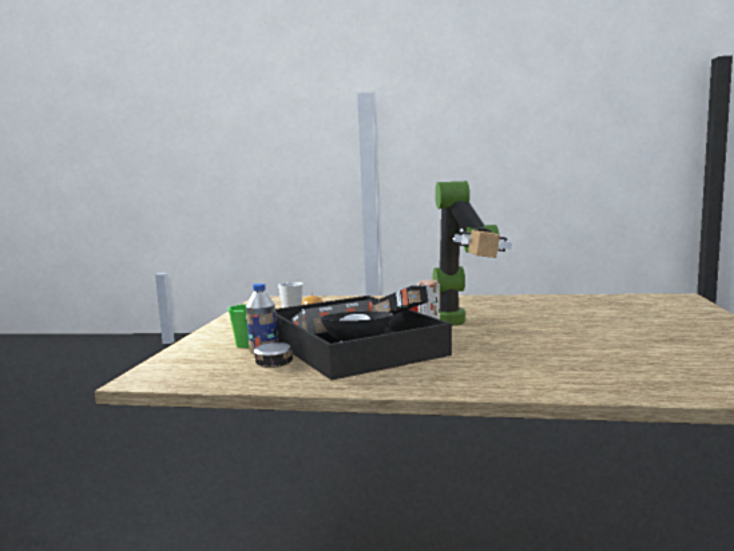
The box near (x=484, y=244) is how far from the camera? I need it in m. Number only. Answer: 1.24
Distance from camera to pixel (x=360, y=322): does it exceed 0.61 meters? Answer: Yes.
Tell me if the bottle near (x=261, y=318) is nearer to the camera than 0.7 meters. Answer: No.
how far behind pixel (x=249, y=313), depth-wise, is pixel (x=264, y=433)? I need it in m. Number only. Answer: 1.01
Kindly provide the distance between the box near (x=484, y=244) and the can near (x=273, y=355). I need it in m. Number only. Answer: 0.51
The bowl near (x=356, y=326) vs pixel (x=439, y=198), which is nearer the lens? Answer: bowl near (x=356, y=326)
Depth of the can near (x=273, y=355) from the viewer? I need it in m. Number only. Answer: 1.32
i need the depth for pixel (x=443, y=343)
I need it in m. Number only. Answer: 1.34
